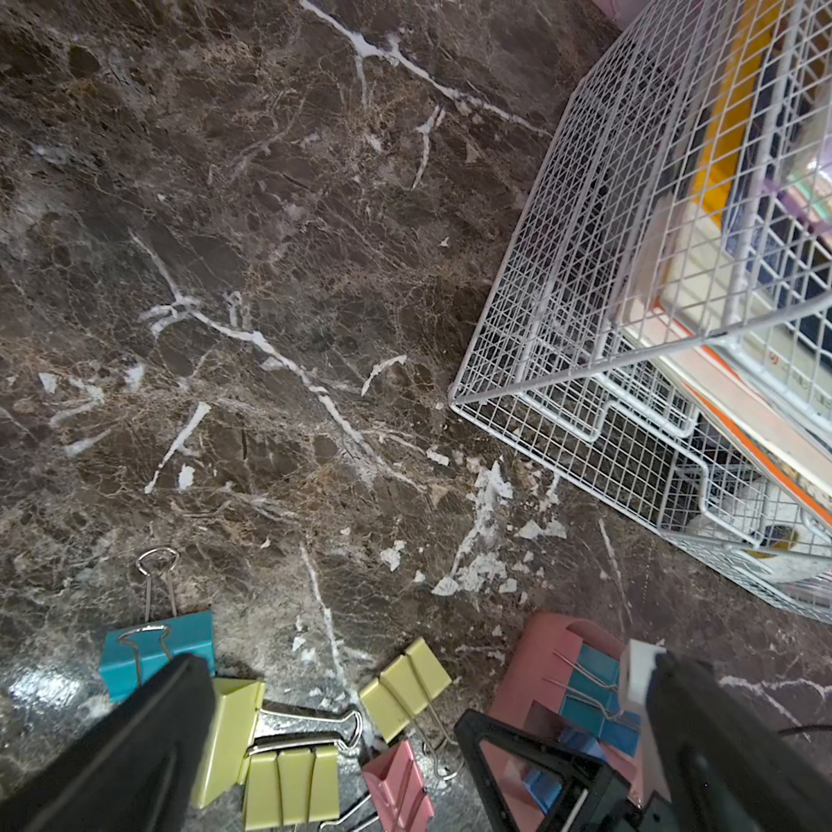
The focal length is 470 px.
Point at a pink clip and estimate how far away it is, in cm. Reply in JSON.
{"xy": [396, 784], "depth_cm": 28.1}
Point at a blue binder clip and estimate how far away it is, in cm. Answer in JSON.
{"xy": [136, 656], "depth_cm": 22.1}
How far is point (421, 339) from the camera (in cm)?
33.1
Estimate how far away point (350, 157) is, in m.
0.324
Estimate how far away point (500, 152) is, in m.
0.375
